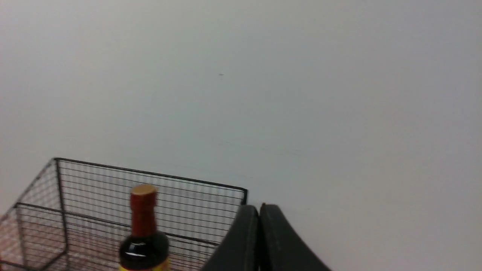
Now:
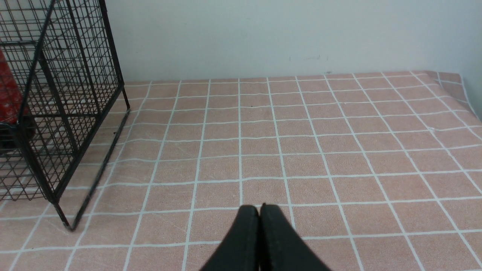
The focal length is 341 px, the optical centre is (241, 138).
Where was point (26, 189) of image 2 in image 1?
out of view
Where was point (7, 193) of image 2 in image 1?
out of view
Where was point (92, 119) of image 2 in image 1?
out of view
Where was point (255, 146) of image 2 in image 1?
out of view
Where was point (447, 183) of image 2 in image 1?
out of view
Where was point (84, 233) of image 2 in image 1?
out of view
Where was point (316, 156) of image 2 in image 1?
out of view
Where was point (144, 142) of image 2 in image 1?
out of view
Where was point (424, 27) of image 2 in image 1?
out of view
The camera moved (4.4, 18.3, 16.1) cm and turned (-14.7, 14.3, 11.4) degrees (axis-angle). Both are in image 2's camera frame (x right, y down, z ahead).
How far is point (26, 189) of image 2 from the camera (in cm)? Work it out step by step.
Match in image 1: out of view, so can't triangulate
Estimated depth ≈ 41.1 cm
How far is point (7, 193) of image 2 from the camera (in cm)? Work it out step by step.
Match in image 1: out of view, so can't triangulate
Estimated depth ≈ 40.5 cm
